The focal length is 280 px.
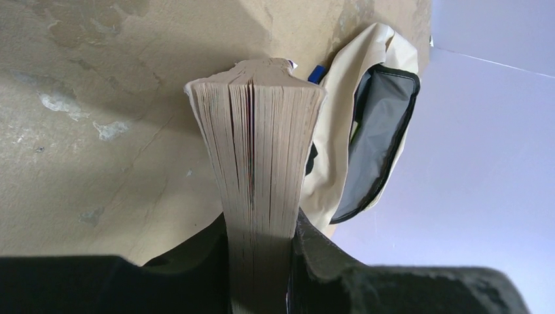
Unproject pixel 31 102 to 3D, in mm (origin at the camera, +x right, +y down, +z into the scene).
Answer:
(-134, -31, 149)

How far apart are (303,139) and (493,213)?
33.14 inches

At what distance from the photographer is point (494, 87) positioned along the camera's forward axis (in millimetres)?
756

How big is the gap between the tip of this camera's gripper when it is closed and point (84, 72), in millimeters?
131

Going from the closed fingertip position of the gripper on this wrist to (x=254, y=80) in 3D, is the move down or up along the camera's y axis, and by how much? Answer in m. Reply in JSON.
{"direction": "up", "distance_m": 0.049}

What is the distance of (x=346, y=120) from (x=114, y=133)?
0.255 metres

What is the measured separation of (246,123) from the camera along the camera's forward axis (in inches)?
3.05

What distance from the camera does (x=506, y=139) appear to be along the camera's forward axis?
2.384 ft

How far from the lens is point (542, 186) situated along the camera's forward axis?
0.679 metres

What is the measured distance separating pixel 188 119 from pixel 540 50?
2.662 ft

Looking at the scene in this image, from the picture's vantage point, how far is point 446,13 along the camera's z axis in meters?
0.670

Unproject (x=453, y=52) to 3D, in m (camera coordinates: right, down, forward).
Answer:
(0.502, -0.316, 0.814)

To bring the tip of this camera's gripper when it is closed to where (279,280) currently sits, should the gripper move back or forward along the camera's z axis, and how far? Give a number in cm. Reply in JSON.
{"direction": "back", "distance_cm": 4.9}

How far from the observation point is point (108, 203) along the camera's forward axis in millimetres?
213

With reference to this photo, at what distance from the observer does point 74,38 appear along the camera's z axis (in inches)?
5.92

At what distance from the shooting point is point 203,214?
1.030ft

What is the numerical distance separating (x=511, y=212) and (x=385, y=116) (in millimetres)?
510

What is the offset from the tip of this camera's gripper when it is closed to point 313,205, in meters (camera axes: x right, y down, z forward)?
(0.052, 0.040, 0.252)

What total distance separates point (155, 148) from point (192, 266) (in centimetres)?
18.1

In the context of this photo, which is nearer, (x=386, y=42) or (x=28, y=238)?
(x=28, y=238)

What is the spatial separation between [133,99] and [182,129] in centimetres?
5.0

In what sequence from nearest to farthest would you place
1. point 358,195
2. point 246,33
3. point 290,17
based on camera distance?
point 246,33 → point 290,17 → point 358,195

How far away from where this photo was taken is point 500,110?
742mm

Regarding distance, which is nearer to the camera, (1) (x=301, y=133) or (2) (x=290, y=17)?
(1) (x=301, y=133)

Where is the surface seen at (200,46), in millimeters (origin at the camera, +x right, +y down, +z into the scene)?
(-62, -87, 213)

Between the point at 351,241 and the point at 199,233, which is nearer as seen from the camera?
the point at 199,233

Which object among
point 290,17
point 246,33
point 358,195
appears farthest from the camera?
point 358,195
